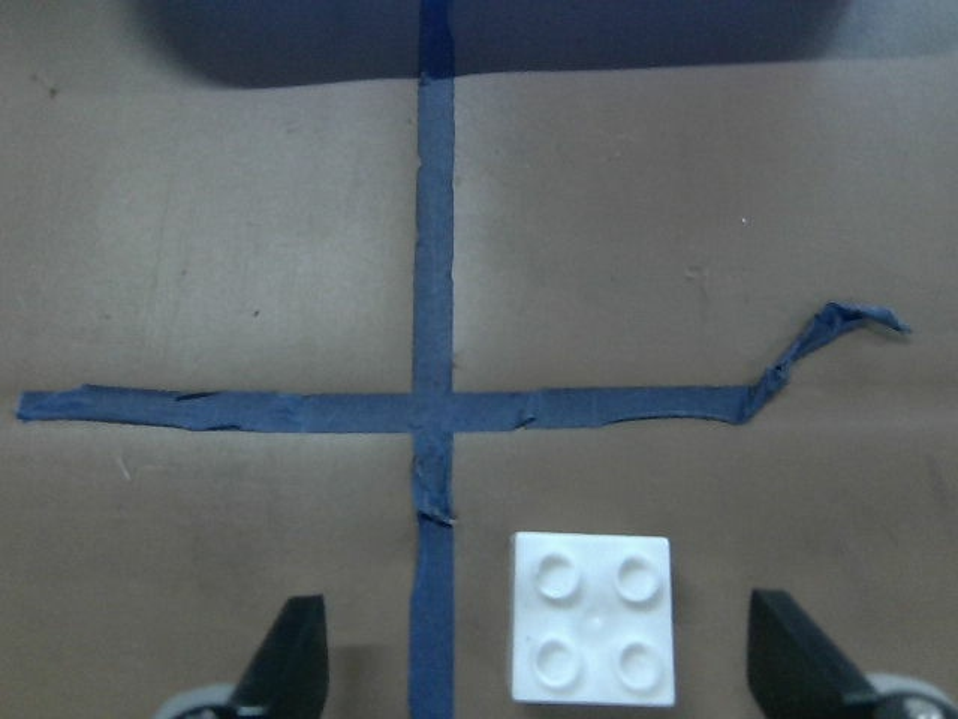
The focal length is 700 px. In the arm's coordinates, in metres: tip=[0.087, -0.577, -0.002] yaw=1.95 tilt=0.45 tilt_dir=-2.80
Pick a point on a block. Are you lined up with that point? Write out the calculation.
Block: at (590, 592)
Where the gripper would land: (533, 610)
Gap right in the image ≈ 0.010 m
Gap up in the image ≈ 0.004 m
Image right, in the arm's axes = (cos(yaw), sin(yaw)) = (cos(1.95), sin(1.95)) = (-0.370, 0.929)
Image up, in the arm's axes = (-sin(yaw), cos(yaw)) = (-0.929, -0.370)
Move = gap right · image right + gap up · image up = 0.010 · (-0.370, 0.929) + 0.004 · (-0.929, -0.370) = (-0.007, 0.008) m
Target = tip + move = (0.087, -0.577) + (-0.007, 0.008) = (0.080, -0.569) m
Distance to move = √((-0.007)² + 0.008²) = 0.011 m
Lined up (within 0.02 m)? 0.011 < 0.02, so yes
